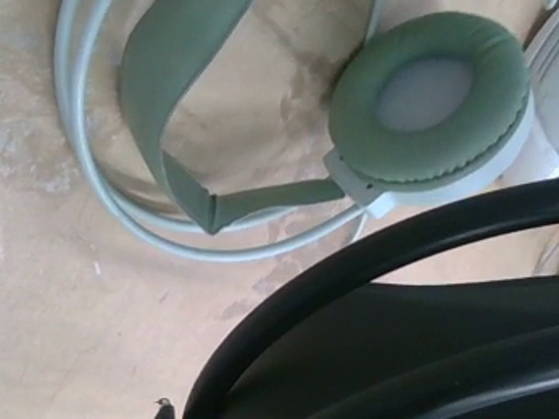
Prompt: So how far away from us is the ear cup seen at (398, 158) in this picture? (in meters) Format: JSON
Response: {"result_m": 0.336}

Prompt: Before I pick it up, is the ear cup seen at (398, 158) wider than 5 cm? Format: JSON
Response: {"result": true}

